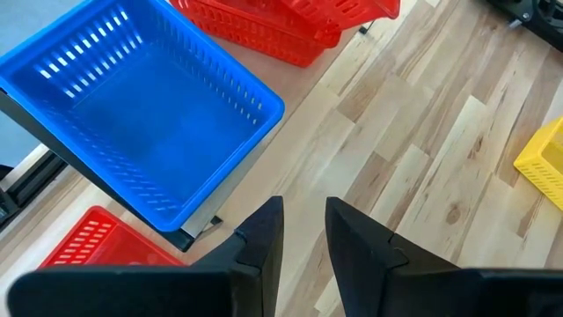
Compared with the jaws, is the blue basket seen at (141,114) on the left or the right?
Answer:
left
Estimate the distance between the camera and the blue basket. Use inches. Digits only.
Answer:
9.2
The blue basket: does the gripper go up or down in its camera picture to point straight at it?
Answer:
up
